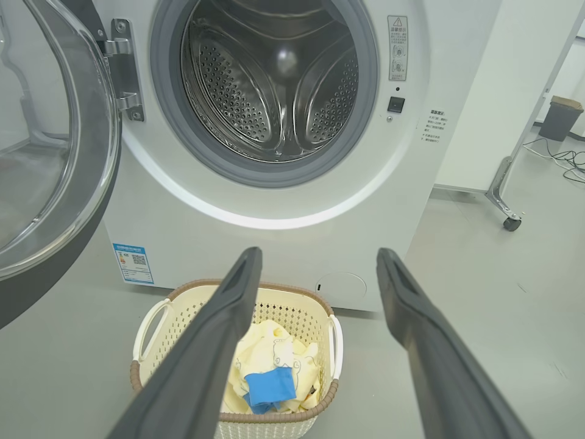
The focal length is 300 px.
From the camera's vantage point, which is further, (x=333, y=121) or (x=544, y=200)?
(x=544, y=200)

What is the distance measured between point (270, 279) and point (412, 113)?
16.53 inches

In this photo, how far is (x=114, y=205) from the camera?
1.832ft

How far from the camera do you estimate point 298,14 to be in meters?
0.452

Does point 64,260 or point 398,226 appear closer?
point 64,260

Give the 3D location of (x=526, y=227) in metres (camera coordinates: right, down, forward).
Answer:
(0.942, 0.036, 1.119)

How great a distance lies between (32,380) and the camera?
52.9 centimetres

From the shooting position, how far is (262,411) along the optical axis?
42.1 cm

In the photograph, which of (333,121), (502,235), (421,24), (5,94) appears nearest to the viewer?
(5,94)

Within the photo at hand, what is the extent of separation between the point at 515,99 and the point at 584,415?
3.235 feet

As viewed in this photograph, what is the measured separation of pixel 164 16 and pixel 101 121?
17.9 cm

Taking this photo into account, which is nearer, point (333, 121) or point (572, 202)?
point (333, 121)

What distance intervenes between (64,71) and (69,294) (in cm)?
54.4

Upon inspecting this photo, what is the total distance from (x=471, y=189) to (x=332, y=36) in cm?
105.3

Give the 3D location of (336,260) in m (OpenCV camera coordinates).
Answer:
(0.087, 0.085, 0.594)

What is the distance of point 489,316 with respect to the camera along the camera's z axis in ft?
2.382

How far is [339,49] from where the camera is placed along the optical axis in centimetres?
46.0

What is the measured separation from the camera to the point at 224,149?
53.0 centimetres

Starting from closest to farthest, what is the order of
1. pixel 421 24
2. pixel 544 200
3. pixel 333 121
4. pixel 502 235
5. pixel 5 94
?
pixel 5 94
pixel 421 24
pixel 333 121
pixel 502 235
pixel 544 200

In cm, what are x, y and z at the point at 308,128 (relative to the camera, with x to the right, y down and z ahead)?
(2.6, -16.2, 53.0)

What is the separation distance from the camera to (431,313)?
0.070 meters

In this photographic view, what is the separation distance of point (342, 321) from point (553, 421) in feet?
1.457

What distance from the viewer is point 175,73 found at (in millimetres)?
460
